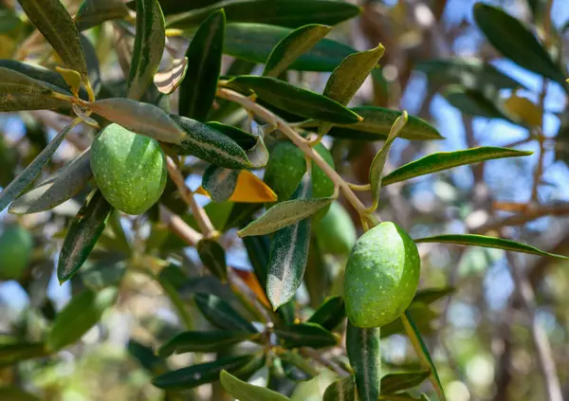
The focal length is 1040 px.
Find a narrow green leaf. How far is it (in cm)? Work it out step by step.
Location: (449, 161)
Endpoints: (381, 180), (531, 152)
Apparent size = sqrt((531 - 381)**2 + (180 - 152)**2) = 153 px
Real size ~ 3.5 cm
Distance from the camera = focal length * real size / apparent size = 1040 * 3.5 / 153 = 23.8 cm
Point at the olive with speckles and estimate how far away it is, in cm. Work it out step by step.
Location: (380, 276)
Endpoints: (365, 327), (396, 225)
Apparent size = sqrt((396 - 365)**2 + (327 - 225)**2) = 107 px
Real size ~ 2.3 cm
Distance from the camera = focal length * real size / apparent size = 1040 * 2.3 / 107 = 22.4 cm
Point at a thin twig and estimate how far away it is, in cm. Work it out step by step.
Location: (301, 145)
Endpoints: (219, 88), (378, 221)
Apparent size = sqrt((378 - 219)**2 + (221 - 88)**2) = 207 px
Real size ~ 5.2 cm
Distance from the camera = focal length * real size / apparent size = 1040 * 5.2 / 207 = 26.1 cm
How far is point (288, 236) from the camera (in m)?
0.248
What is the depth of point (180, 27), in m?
0.304
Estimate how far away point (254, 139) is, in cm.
25.4
